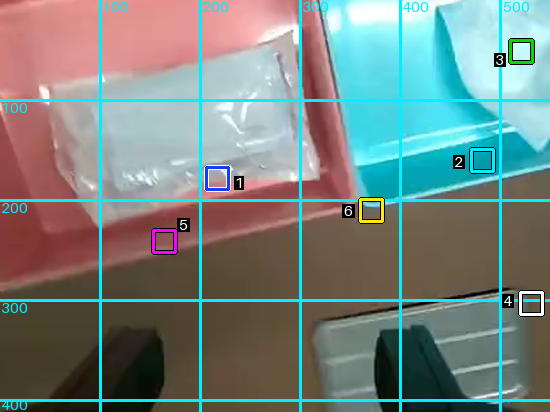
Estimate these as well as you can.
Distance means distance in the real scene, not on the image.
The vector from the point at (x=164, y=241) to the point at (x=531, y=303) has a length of 16.1 inches.
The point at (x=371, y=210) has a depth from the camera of 20.7 inches.
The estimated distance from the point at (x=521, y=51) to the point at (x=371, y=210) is 8.4 inches.
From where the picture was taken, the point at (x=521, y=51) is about 17.9 inches away.
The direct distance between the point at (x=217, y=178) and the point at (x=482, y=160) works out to 9.8 inches.
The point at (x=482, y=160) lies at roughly 17.9 inches from the camera.
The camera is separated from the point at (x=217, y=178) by 19.0 inches.
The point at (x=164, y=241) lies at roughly 17.4 inches from the camera.
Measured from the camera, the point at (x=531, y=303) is 21.9 inches away.
